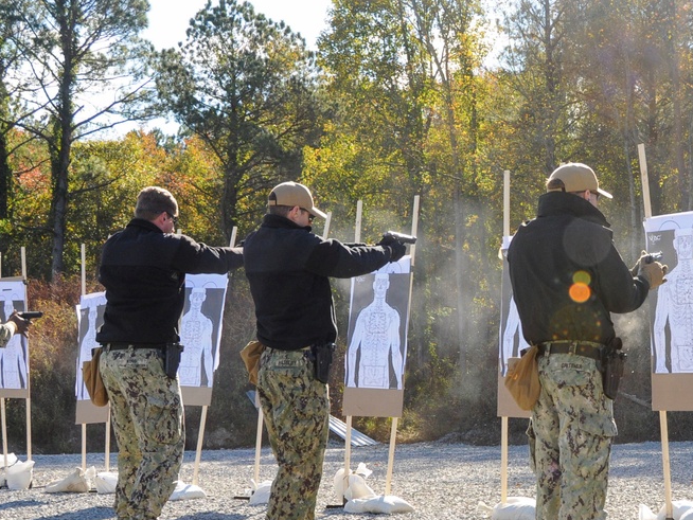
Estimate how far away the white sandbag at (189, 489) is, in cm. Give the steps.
Endpoints: (169, 498), (206, 495)
Actual size ≈ 35.6 cm
Apparent size = √((206 − 169)² + (498 − 495)²) = 37 px
Focal length ≈ 980 px
Depth = focal length × actual size / apparent size = 980 × 35.6 / 37 = 942.9 cm
